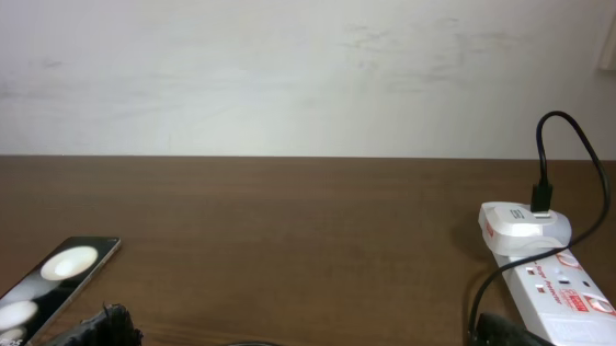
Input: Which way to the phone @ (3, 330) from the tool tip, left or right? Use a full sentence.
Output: The phone @ (3, 330) is positioned to the gripper's left.
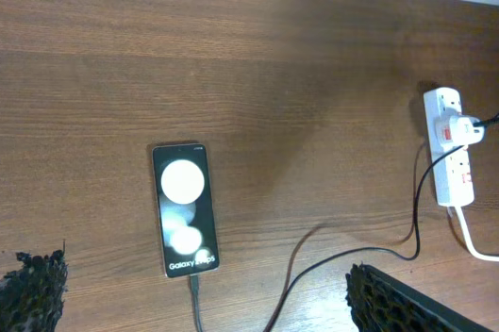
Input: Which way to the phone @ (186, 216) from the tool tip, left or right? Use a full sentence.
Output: The phone @ (186, 216) is positioned to the gripper's left.
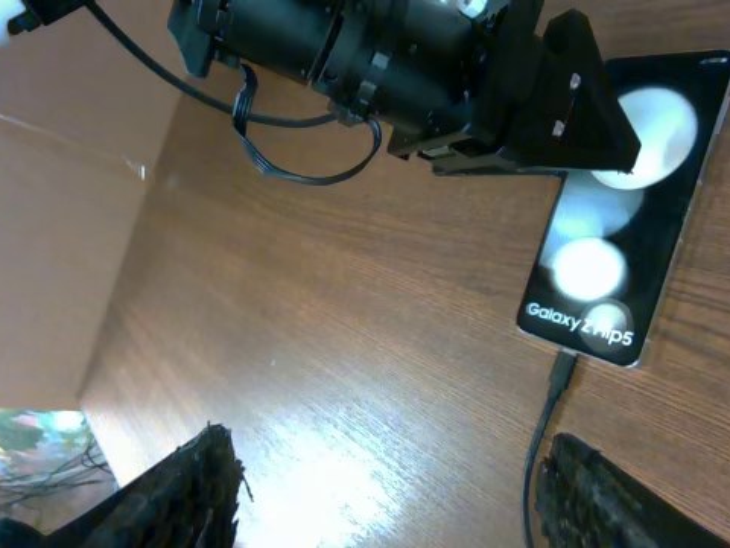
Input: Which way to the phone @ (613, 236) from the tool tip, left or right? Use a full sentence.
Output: The phone @ (613, 236) is positioned to the gripper's right.
